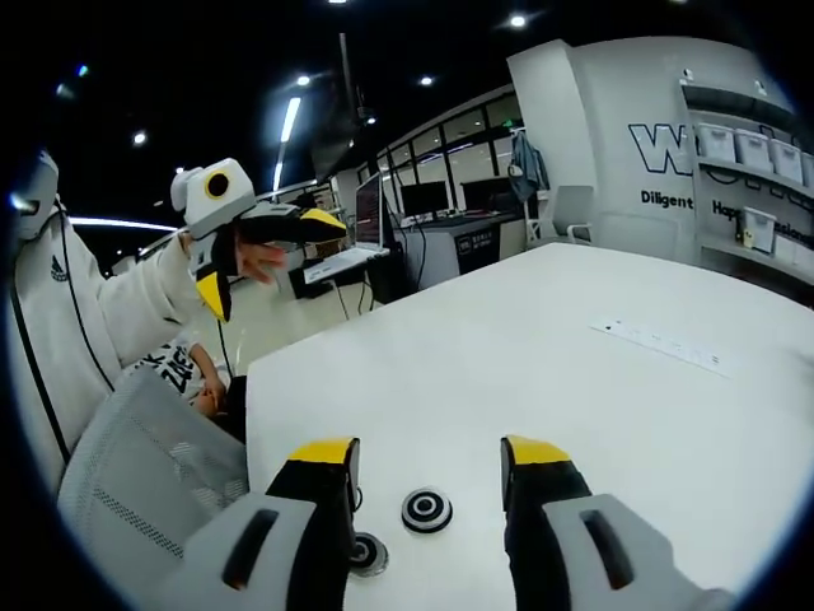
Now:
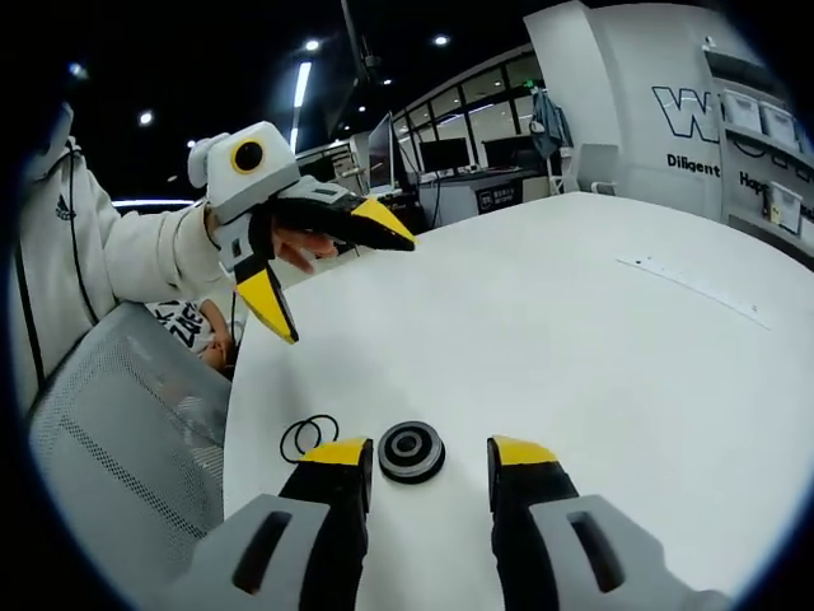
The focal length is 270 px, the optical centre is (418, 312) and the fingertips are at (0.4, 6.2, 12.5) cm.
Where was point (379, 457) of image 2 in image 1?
[402, 513]
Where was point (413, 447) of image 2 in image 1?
[430, 507]
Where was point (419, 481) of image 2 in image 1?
[433, 530]
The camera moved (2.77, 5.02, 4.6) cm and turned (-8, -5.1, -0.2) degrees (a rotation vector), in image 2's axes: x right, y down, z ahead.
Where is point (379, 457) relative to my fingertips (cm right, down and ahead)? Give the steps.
Match in image 1: (402, 513)
Lens distortion: large, but it mostly cancels out here
Without the rotation = (402, 513) rotated by (8, 5.1, 0.2) degrees = (426, 459)
Disparity in x = 426 - 379 = 47 px
Pixels from centre = 426 - 418 = 8 px
Depth = (focal length * move right - pixels from centre * move ahead) / disparity = (270 * 2.77 - 8 * 4.6) / 47 = (747.9 - 36.8) / 47 = 711.1 / 47 = 15.1 cm
Right of the camera ≈ -2.4 cm
Down from the camera ≈ 9.1 cm
Offset = (right, down, depth) - fingertips = (-2.4, 9.1, 15.1) - (0.4, 6.2, 12.5) = (-2.8, 2.9, 2.6) cm
Would the fingertips close on that exact spot? no
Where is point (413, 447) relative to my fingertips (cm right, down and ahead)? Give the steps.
Match in image 1: (430, 507)
Lens distortion: large, but it mostly cancels out here
Without the rotation = (430, 507) rotated by (8, 5.1, 0.2) degrees = (452, 456)
Disparity in x = 452 - 413 = 39 px
Pixels from centre = 452 - 418 = 34 px
Depth = (focal length * move right - pixels from centre * move ahead) / disparity = (270 * 2.77 - 34 * 4.6) / 39 = (747.9 - 156.4) / 39 = 591.5 / 39 = 15.2 cm
Right of the camera ≈ -0.3 cm
Down from the camera ≈ 8.3 cm
Offset = (right, down, depth) - fingertips = (-0.3, 8.3, 15.2) - (0.4, 6.2, 12.5) = (-0.7, 2.1, 2.7) cm
Would the fingertips close on that exact spot? no
